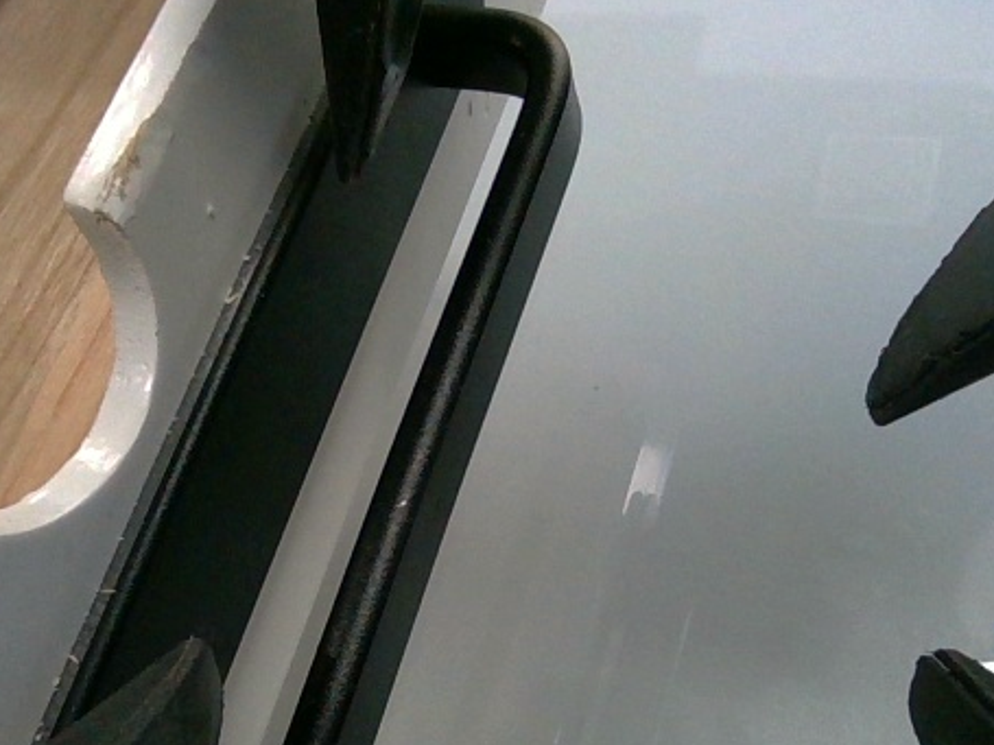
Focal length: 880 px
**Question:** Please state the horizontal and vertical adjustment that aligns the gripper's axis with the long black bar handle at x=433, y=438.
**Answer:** Correction is 1.5 cm to the left and 1.9 cm up.

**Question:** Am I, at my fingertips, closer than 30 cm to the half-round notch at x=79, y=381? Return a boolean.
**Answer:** True

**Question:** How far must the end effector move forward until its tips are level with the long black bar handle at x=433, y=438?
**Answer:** 2.3 cm or so.

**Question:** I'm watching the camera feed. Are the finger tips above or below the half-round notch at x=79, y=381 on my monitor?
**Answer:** In the photo, the finger tips are below the half-round notch at x=79, y=381.

